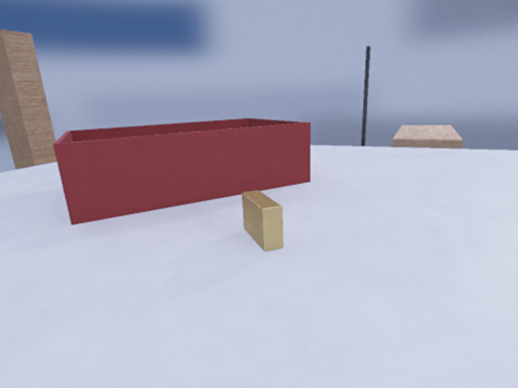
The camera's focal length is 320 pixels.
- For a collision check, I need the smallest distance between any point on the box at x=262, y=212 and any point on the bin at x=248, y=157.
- 11 centimeters.
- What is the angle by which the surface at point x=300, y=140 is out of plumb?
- 0°.
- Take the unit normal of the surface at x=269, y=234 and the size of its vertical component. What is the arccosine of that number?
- 90°.
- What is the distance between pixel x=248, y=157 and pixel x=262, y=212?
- 17 centimeters.
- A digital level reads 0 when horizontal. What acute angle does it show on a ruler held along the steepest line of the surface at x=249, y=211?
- 90°.
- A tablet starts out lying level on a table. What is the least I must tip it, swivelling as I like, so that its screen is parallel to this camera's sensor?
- 73°.
